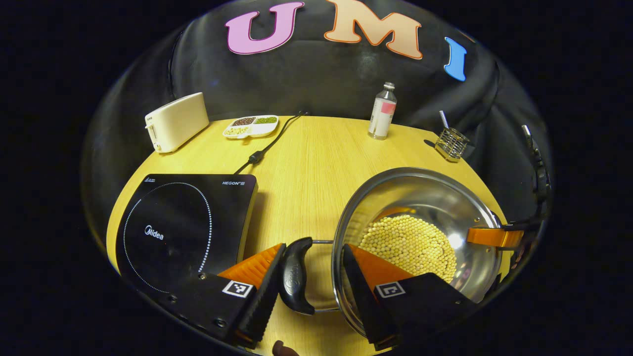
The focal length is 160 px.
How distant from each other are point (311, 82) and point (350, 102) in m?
0.158

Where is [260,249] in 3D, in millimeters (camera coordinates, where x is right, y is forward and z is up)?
(-72, 177, -102)

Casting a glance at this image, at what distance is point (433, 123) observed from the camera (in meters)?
0.479

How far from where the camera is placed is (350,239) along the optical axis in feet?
0.525

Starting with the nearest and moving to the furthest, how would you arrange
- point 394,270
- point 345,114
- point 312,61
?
point 394,270 → point 312,61 → point 345,114

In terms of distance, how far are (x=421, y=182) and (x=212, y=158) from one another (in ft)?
1.399

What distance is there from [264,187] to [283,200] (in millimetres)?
47

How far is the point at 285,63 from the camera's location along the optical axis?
1.254 ft

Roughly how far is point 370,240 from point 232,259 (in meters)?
0.162

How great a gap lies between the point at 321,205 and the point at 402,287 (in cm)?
18.5

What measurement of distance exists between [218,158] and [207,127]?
0.948 ft

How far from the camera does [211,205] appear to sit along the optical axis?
0.161m

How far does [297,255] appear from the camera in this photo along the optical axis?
115 mm

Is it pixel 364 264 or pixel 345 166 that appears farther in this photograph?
pixel 345 166

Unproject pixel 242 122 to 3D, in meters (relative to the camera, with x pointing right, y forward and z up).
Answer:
(-0.225, 0.416, 0.197)

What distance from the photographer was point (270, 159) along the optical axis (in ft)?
1.049

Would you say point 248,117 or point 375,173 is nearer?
point 375,173

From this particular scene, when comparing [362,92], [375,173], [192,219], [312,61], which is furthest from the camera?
[362,92]

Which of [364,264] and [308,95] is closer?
[364,264]

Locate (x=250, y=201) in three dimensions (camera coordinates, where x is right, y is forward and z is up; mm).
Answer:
(-79, 178, -30)

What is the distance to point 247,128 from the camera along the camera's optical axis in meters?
0.392

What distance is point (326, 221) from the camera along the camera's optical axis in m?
0.216

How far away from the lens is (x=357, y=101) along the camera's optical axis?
47.7 cm
